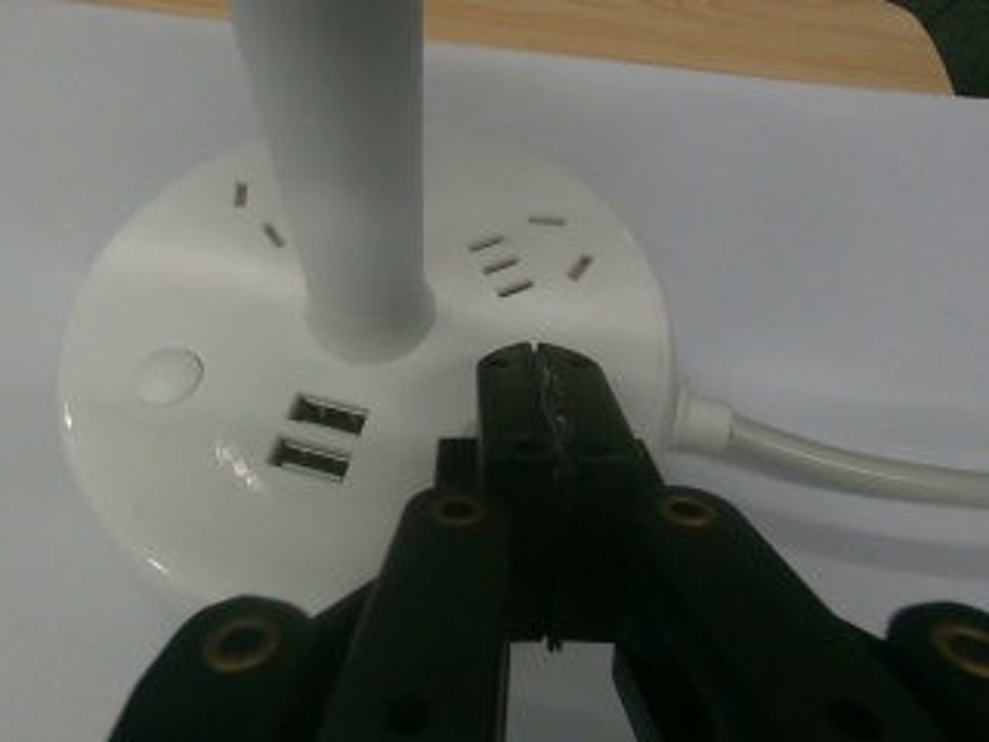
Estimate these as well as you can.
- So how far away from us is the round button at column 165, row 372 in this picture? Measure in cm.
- Approximately 12.3 centimetres.
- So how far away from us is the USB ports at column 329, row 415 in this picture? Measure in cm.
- Approximately 11.9 centimetres.
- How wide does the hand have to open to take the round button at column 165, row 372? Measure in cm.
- Maybe 1.2 centimetres.
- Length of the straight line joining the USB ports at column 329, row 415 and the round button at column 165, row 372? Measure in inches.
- I get 1.3 inches.
